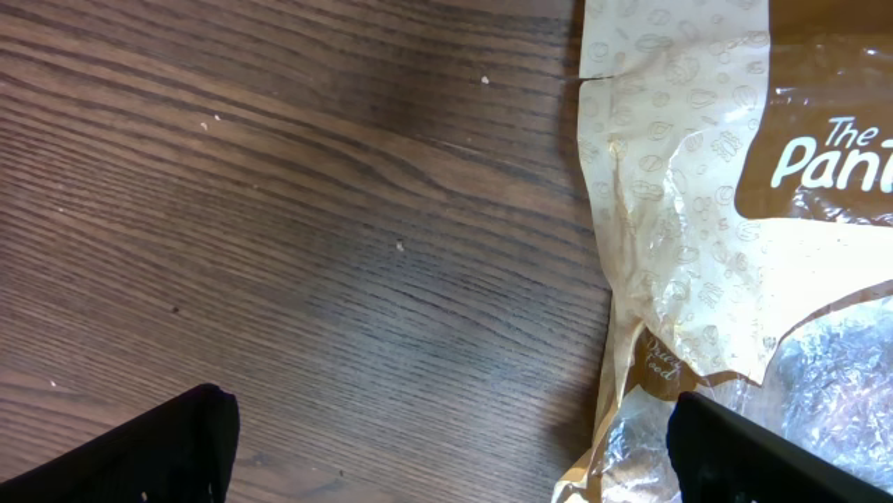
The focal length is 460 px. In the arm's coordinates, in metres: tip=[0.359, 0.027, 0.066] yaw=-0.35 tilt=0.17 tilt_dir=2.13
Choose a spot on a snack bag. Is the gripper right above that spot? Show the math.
Snack bag: at (736, 97)
Going straight down, the gripper lands at: (473, 277)
Gap right in the image ≈ 0.064 m
Gap up in the image ≈ 0.064 m
Image right, in the arm's axes = (cos(yaw), sin(yaw)) = (cos(-0.35), sin(-0.35)) = (0.939, -0.343)
Image up, in the arm's axes = (-sin(yaw), cos(yaw)) = (0.343, 0.939)
Move = gap right × image right + gap up × image up = 0.064 × (0.939, -0.343) + 0.064 × (0.343, 0.939) = (0.082, 0.038) m
Goal = tip + move = (0.359, 0.027) + (0.082, 0.038) = (0.441, 0.065) m
Length of the move = √(0.082² + 0.038²) = 0.090 m
Lined up (within 0.02 m)? 0.090 ≥ 0.02, so no
